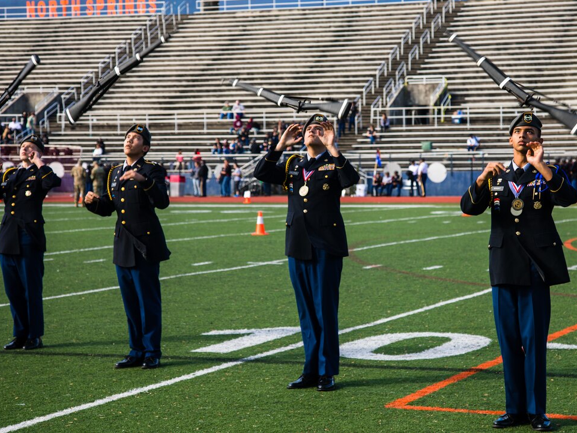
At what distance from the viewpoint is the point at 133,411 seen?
19.5ft

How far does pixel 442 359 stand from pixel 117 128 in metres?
36.8

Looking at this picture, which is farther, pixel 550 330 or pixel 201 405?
pixel 550 330

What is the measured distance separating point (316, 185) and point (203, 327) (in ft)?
9.16

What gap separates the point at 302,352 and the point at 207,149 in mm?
32998

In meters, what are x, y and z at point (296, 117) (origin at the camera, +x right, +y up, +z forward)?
(0.32, 4.09, 39.41)

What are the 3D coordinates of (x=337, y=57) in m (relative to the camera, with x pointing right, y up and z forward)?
(2.28, 7.35, 44.10)

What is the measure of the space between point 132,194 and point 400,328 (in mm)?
2859

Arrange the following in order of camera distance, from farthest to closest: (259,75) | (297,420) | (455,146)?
1. (259,75)
2. (455,146)
3. (297,420)

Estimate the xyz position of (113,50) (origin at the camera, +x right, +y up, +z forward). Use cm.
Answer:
(-897, 851, 4893)

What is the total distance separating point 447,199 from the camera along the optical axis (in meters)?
32.7

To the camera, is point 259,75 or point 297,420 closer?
point 297,420

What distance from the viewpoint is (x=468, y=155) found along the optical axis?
114 feet

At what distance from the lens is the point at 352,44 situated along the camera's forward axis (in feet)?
148

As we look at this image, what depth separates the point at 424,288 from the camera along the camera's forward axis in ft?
36.7

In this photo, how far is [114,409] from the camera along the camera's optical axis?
5981mm

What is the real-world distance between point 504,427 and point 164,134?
37.5 m

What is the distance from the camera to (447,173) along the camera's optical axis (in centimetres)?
3462

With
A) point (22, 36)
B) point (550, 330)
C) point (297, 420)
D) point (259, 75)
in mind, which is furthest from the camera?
point (22, 36)

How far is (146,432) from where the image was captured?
5.47 metres

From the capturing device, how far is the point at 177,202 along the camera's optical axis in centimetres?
3323

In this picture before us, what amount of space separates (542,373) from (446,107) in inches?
1312
